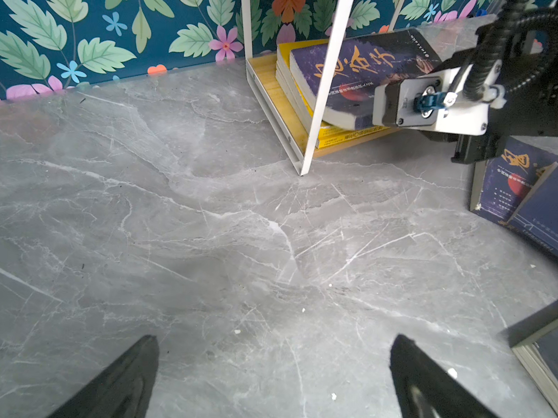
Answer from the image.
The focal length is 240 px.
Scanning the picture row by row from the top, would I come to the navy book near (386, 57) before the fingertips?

Yes.

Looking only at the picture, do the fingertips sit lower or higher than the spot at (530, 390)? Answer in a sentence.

In the picture, the fingertips appear higher than the spot at (530, 390).

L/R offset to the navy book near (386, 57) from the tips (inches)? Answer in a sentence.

The off-center distance of the navy book near (386, 57) from the gripper centerline is 6.1 inches to the right.

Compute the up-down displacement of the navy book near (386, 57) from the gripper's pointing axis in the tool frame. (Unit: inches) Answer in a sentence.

The up/down offset of the navy book near (386, 57) from the tool axis, in the gripper's frame, is 4.8 inches up.

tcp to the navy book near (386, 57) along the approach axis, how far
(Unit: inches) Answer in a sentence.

Only counting the approach direction, the navy book near (386, 57) is forward of the fingertip plane by 12.2 inches.

